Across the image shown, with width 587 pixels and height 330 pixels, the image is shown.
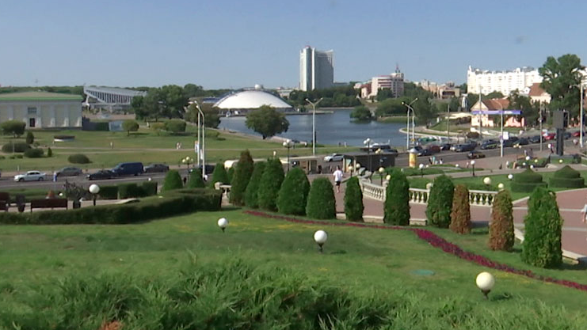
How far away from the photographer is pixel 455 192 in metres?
20.0

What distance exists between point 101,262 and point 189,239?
498cm

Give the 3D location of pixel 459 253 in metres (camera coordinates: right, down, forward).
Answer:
(3.99, 2.14, 16.47)

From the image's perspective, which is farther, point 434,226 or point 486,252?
point 434,226

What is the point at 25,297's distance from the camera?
6.99 metres

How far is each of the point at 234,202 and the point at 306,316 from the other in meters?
21.2

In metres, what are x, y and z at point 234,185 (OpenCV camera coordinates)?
(-2.28, 0.80, 27.69)

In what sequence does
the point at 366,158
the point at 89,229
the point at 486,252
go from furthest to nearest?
the point at 366,158
the point at 89,229
the point at 486,252

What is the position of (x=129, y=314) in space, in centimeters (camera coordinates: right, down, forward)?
(-148, 135, 653)

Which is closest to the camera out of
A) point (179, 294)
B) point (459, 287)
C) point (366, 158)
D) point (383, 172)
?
point (179, 294)

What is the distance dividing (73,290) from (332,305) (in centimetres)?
250

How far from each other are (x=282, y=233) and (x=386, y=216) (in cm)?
414

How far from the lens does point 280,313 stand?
6.62 metres

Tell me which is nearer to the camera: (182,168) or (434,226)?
(434,226)

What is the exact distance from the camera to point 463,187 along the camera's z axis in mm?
19924

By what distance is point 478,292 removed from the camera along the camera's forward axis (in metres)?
11.5

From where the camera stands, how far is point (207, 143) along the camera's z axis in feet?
259

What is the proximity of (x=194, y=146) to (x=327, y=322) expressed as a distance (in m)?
67.5

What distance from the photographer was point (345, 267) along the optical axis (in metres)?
13.3

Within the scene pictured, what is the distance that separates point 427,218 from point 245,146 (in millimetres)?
55407

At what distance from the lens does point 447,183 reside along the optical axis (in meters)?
21.1

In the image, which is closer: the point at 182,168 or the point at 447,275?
the point at 447,275

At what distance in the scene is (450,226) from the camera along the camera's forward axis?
2028 centimetres
